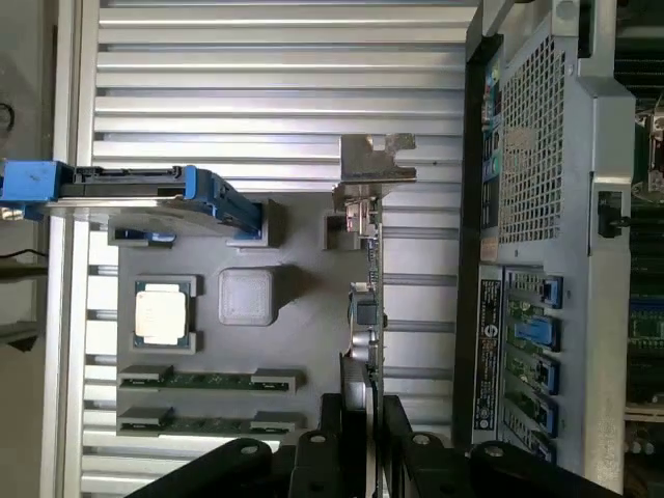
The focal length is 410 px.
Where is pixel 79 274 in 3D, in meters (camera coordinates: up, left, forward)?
(-0.018, 0.223, 0.359)

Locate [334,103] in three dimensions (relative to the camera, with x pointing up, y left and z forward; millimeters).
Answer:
(130, -3, 351)

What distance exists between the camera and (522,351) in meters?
0.32

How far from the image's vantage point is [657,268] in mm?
311

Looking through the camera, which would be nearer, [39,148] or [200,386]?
[200,386]

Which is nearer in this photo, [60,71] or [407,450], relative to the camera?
[407,450]

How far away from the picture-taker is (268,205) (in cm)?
30.6

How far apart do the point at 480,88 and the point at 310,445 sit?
31.2 cm

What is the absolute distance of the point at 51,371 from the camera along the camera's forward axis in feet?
1.17

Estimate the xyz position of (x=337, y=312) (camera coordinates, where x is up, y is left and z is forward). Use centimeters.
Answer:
(-4.9, -0.6, 34.1)

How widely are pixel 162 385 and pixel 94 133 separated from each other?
23.0cm

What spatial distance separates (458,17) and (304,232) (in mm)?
227

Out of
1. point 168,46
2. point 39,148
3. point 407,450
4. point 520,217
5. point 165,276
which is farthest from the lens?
point 39,148

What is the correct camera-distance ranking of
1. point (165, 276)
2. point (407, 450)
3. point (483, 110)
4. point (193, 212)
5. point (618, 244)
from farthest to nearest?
point (165, 276) → point (483, 110) → point (193, 212) → point (618, 244) → point (407, 450)

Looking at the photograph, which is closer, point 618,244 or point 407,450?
point 407,450

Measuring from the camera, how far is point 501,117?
0.29 metres

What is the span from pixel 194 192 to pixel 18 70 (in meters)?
1.30

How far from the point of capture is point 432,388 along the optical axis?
34.2 centimetres

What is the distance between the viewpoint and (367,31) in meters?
0.35

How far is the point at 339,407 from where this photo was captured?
0.407 ft

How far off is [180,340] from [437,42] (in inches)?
13.06

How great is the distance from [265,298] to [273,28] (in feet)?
0.88

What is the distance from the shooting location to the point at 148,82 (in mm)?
360
